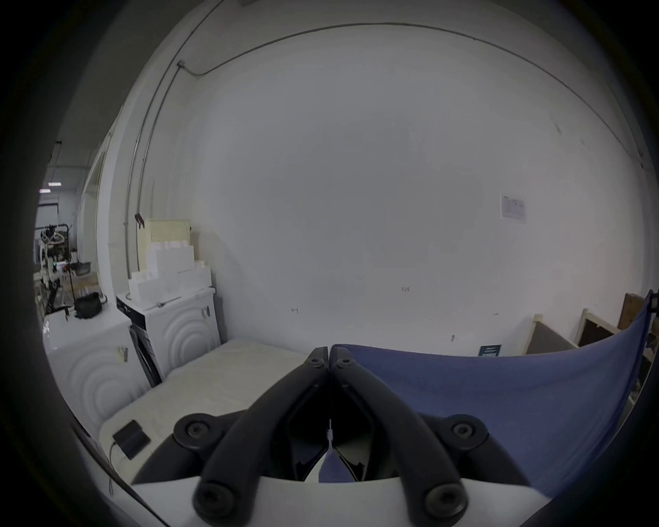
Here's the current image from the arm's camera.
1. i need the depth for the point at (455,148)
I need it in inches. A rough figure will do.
Roughly 32 inches.
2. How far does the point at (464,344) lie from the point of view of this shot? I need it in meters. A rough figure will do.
Roughly 0.93 meters.
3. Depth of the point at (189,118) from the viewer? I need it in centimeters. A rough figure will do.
Roughly 124 centimeters.
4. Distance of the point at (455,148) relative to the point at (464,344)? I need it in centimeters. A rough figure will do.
Roughly 114 centimeters.
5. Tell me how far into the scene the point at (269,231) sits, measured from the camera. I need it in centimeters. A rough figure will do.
Roughly 115 centimeters.
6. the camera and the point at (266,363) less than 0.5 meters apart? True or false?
False.
